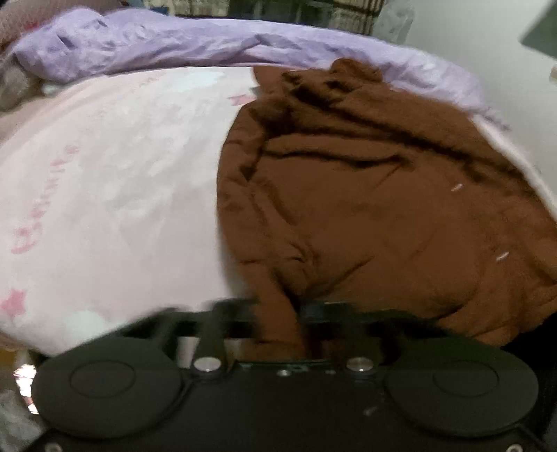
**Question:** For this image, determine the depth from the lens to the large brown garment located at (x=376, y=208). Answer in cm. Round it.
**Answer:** about 20 centimetres

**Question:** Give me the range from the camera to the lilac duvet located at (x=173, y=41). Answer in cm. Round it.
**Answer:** about 48 centimetres

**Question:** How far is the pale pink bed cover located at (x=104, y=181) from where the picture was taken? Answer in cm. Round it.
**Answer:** about 21 centimetres

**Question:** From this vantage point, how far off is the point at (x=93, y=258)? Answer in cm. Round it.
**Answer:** about 15 centimetres

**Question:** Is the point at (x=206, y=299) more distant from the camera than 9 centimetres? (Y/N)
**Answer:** Y

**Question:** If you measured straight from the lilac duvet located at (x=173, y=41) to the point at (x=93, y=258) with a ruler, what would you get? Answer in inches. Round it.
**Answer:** about 24 inches

